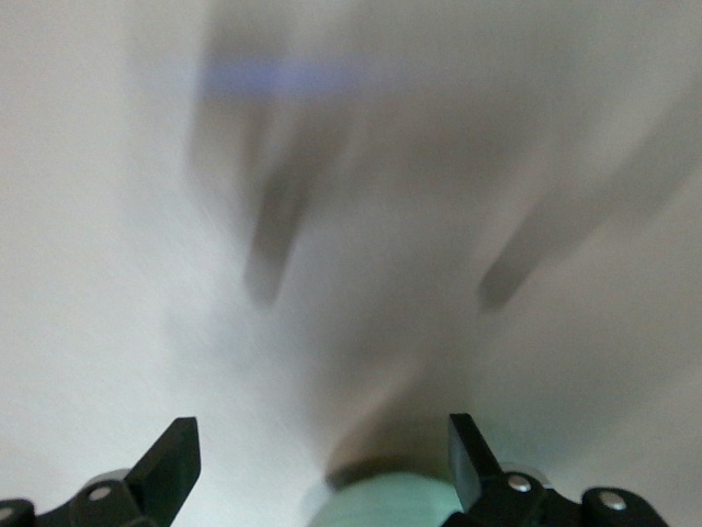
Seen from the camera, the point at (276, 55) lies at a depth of 4.7 in.
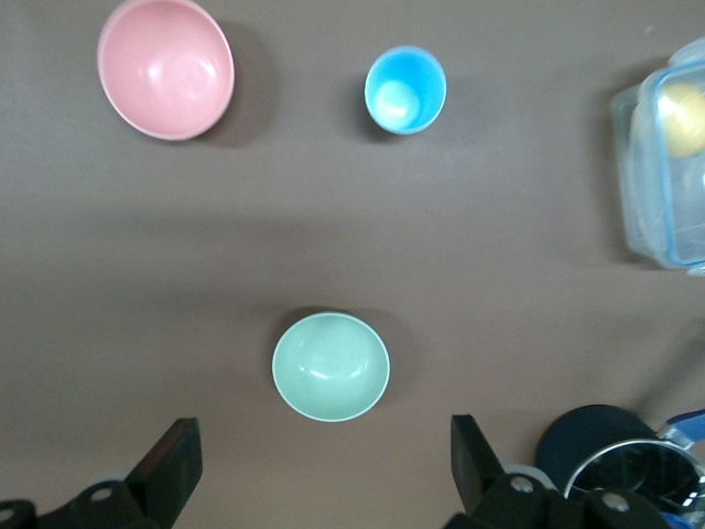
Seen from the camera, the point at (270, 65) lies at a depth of 18.5 in.
